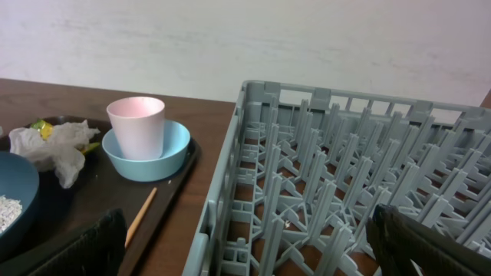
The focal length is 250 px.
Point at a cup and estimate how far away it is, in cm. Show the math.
Pixel: (143, 123)
Opposite edges: (113, 128), (163, 128)
Size in pixels = 163 - 113 = 50 px
Real size ~ 6.4 cm
Distance from the camera = focal length * real size / size in pixels = 250 * 6.4 / 50 = 32.0 cm
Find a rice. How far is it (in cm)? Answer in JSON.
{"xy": [11, 207], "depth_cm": 27.8}
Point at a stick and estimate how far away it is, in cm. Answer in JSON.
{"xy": [135, 223], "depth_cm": 27.8}
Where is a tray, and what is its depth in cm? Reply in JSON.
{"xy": [101, 192], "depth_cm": 31.7}
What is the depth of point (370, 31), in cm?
52.0
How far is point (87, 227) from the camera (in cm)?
7.5
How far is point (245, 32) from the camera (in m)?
0.538
